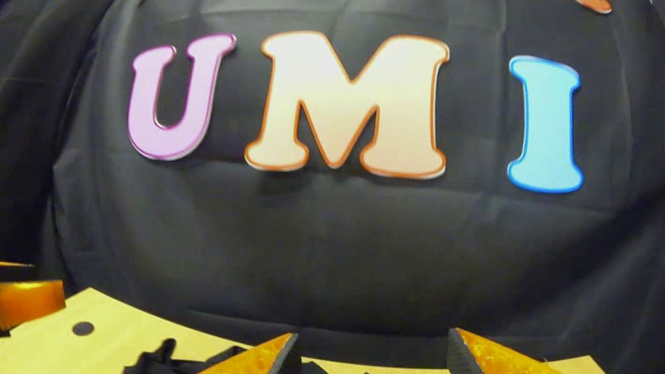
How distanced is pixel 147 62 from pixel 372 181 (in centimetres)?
62.2

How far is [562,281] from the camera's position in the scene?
0.483 meters

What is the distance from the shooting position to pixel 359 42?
526 mm

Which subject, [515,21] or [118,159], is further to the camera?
[118,159]

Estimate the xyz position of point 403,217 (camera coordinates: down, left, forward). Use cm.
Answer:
(5.7, -12.0, 51.4)

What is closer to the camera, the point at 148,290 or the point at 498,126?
the point at 498,126

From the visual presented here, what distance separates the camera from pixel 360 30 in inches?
20.76

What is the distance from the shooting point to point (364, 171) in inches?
20.54

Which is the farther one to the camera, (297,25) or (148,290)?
(148,290)

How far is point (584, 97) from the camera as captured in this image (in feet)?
1.475

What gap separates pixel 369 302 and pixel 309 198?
241 mm

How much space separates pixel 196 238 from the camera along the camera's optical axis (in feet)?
1.901

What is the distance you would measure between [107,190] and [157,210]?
0.671ft

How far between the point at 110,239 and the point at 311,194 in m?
0.570

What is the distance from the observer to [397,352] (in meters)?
0.534

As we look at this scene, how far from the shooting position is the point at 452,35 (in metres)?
0.505

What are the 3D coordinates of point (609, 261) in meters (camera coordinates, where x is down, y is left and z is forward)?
(0.159, -0.607, 0.460)

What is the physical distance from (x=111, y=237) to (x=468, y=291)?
0.850 metres

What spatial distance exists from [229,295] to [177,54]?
606mm

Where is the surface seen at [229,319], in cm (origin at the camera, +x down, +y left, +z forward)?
(30.7, 22.8, 57.5)

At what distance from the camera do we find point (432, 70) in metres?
0.507
